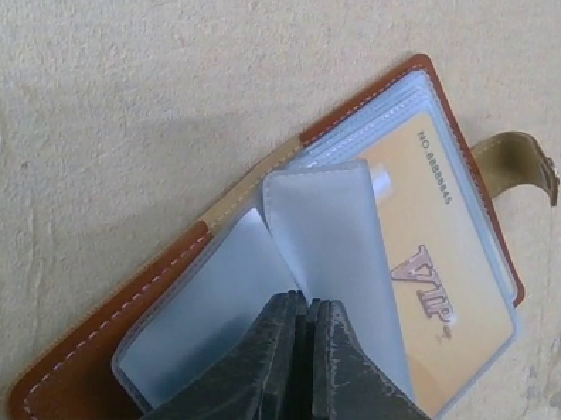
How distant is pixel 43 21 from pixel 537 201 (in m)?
0.19

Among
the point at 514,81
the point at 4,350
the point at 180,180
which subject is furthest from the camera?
the point at 514,81

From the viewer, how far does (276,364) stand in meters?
0.10

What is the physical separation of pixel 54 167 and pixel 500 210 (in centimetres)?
16.1

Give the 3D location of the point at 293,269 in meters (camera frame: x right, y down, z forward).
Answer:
(0.004, 0.014, 0.148)

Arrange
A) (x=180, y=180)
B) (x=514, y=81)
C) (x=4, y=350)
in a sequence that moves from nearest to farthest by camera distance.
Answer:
(x=4, y=350)
(x=180, y=180)
(x=514, y=81)

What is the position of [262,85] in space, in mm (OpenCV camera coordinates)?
(-4, -35, 172)

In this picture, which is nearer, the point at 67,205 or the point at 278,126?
the point at 67,205

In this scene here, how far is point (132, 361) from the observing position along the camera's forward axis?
0.463 ft

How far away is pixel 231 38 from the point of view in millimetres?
167

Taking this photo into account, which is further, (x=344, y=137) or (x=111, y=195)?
(x=344, y=137)

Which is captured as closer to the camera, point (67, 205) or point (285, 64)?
point (67, 205)

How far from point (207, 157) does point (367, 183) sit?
0.141ft

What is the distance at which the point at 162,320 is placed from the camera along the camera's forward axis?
14.1cm

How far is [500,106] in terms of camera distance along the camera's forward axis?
8.97 inches

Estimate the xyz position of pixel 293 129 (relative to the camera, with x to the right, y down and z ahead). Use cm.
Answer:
(0.4, -2.3, 17.7)

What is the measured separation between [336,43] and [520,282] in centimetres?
11.7

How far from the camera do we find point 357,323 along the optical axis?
0.496 ft

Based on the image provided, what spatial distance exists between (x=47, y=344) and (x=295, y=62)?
9.9 centimetres

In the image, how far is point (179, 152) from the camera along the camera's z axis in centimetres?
15.9

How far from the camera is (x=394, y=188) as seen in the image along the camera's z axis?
17.5 centimetres

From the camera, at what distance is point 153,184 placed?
156mm
